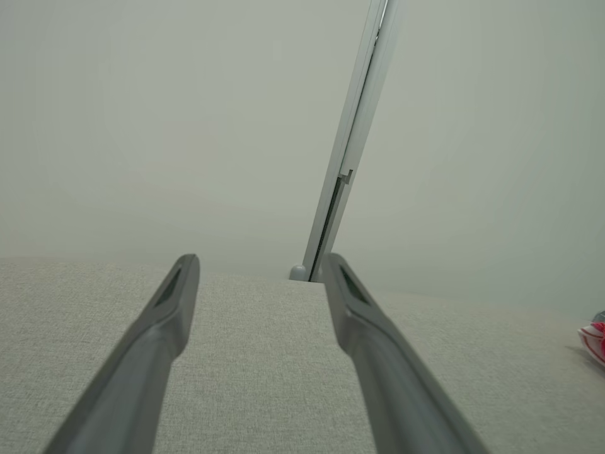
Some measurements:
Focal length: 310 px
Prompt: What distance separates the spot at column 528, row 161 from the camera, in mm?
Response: About 824 millimeters

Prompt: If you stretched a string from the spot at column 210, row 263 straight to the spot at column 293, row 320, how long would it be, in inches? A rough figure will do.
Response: About 18 inches

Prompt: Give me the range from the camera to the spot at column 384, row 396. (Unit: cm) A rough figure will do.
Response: About 6 centimeters

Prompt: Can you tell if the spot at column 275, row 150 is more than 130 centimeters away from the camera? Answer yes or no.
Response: No

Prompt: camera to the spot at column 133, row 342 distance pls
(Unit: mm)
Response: About 65 millimeters

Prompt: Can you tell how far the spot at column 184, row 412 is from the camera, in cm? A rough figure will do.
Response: About 21 centimeters

